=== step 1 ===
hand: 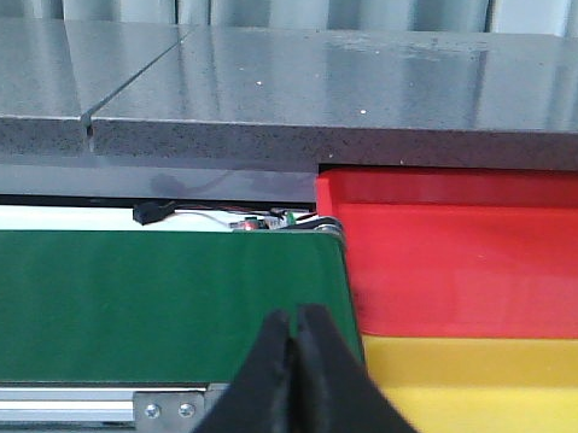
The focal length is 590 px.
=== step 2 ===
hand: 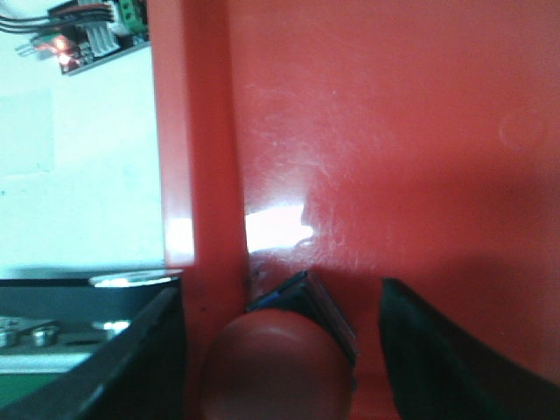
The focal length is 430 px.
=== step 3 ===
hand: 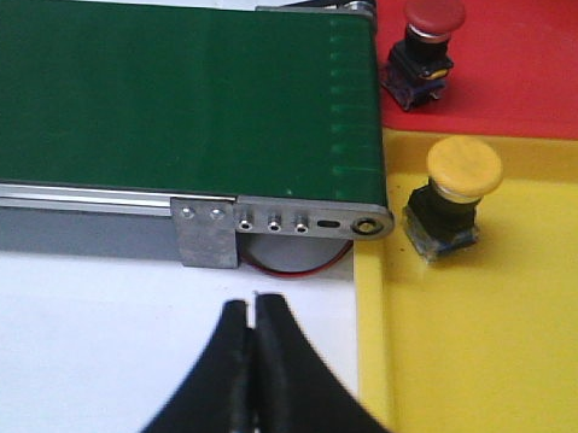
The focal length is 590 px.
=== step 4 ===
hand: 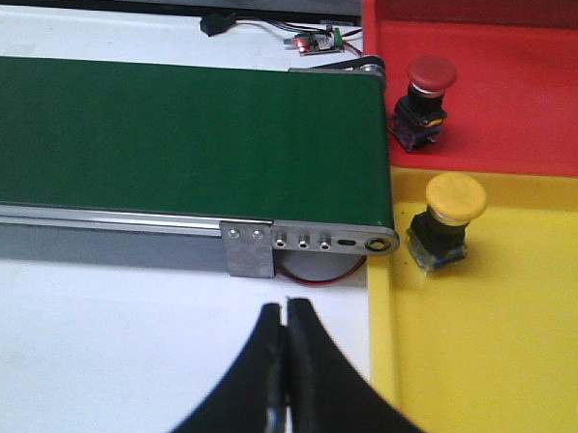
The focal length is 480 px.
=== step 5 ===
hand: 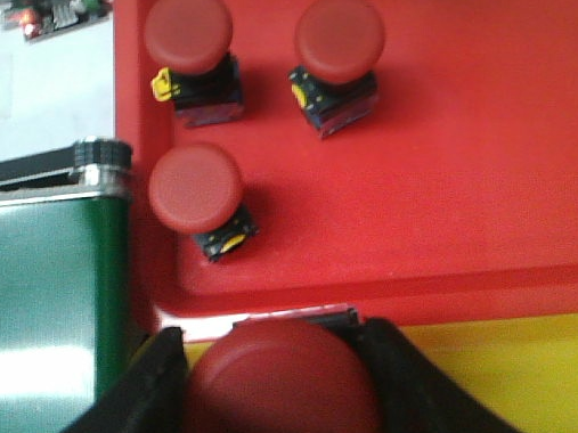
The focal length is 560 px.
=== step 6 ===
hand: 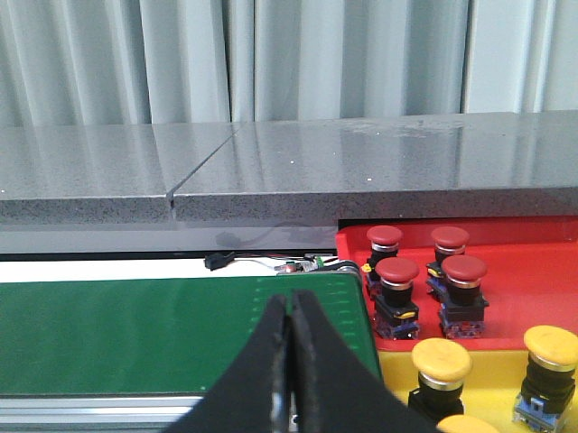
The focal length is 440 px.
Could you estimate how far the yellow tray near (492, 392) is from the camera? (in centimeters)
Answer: 36.1
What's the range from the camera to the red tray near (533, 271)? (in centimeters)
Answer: 52.2
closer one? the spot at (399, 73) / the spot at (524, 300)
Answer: spot at (524, 300)
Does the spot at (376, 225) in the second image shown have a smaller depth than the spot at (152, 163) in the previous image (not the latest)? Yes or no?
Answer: yes
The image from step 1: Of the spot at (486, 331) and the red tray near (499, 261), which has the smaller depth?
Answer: spot at (486, 331)
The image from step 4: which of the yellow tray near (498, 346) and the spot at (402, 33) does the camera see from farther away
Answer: spot at (402, 33)
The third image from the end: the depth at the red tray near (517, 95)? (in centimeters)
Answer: 46.4
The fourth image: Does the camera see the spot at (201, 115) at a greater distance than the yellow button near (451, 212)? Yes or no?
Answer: yes
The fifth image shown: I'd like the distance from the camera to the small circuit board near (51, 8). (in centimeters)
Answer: 33.1
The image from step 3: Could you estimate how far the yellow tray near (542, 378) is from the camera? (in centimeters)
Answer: 32.8
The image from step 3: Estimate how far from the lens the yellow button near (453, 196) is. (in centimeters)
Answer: 30.6
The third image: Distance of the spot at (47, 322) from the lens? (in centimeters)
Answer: 33.2
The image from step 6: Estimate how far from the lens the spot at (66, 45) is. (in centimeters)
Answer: 117.3
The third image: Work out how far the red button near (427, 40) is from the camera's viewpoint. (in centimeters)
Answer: 37.5
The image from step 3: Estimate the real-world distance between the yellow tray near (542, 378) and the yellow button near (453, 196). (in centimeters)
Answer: 10.8
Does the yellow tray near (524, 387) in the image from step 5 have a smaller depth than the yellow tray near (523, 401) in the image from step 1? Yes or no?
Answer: yes
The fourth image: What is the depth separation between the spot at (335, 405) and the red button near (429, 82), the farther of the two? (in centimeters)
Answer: 29.2
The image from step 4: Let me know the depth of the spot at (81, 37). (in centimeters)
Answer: 52.9
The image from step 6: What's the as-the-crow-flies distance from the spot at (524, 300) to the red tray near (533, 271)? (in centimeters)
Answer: 6.6
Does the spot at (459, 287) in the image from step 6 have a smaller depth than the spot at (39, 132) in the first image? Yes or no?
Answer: yes
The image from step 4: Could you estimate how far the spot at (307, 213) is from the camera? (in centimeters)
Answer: 30.2
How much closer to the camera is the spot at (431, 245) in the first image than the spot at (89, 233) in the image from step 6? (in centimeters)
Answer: 8.9
